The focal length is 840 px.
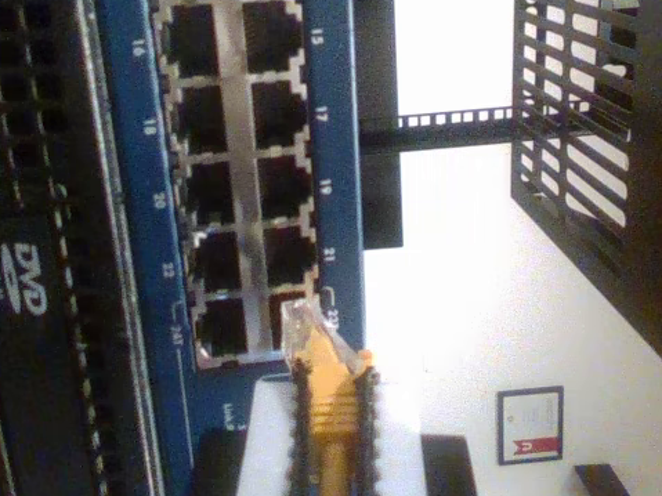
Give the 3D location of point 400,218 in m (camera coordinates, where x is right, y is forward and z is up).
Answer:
(0.239, 2.904, 0.100)

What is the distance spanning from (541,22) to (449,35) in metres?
2.416

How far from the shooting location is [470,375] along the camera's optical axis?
123.74 inches

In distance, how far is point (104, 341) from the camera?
0.155m

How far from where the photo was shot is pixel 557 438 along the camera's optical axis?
3.545m

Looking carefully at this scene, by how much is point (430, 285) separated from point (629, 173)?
8.521ft

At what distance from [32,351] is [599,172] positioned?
357 mm

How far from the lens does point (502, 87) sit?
290.0 centimetres

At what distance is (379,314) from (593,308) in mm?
781

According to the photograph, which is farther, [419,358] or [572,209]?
[419,358]

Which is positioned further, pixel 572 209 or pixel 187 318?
pixel 572 209

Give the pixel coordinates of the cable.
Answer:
[331,422]

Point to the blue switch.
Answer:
(224,140)

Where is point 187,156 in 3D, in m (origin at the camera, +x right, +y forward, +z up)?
(-0.027, 0.155, 0.017)

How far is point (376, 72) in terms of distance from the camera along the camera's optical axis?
2.774m

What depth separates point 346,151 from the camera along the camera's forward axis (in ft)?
0.519

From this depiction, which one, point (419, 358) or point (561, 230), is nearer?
point (561, 230)

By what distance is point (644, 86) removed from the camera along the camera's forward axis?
375 millimetres

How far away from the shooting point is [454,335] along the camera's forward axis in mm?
3057
